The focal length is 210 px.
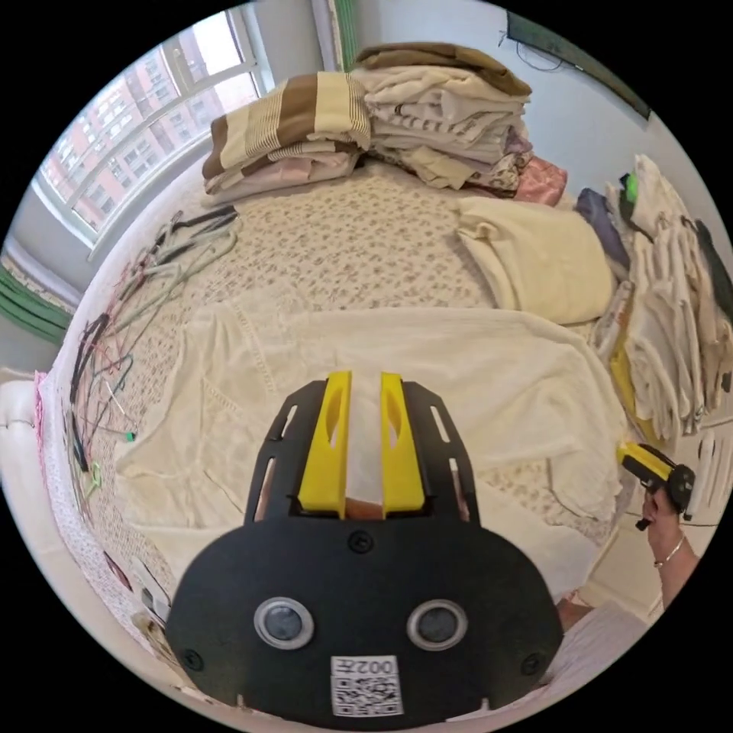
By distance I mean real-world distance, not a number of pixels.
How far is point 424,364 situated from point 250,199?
1.710ft

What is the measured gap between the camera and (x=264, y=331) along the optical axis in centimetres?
26.4

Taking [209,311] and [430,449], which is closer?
[430,449]

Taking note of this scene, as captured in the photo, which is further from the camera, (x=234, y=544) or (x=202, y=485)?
(x=202, y=485)

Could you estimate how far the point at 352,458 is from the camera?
0.223m

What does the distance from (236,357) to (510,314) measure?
364mm

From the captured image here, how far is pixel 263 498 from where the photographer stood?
0.202 ft

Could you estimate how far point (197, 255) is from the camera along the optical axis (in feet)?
1.036

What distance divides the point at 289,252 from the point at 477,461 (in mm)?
411

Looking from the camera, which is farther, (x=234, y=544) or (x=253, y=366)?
(x=253, y=366)

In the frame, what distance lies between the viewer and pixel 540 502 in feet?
0.639

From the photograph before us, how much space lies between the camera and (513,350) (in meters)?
0.250

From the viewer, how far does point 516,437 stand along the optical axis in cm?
21.8

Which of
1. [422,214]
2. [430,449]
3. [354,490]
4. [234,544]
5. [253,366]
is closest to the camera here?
[234,544]

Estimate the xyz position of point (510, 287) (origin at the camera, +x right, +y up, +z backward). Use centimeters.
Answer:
(17.8, 11.1, -22.9)

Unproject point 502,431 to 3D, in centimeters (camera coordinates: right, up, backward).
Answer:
(15.6, -6.8, -22.2)

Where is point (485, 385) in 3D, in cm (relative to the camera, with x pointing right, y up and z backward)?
(13.9, -1.3, -24.2)

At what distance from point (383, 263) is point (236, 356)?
0.248m

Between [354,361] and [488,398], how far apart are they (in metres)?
0.168

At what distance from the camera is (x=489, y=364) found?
0.248 metres

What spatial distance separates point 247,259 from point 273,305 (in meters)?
0.144

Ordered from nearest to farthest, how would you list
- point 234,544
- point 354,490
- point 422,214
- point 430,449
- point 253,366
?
1. point 234,544
2. point 430,449
3. point 354,490
4. point 253,366
5. point 422,214

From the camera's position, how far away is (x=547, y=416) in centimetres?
22.3
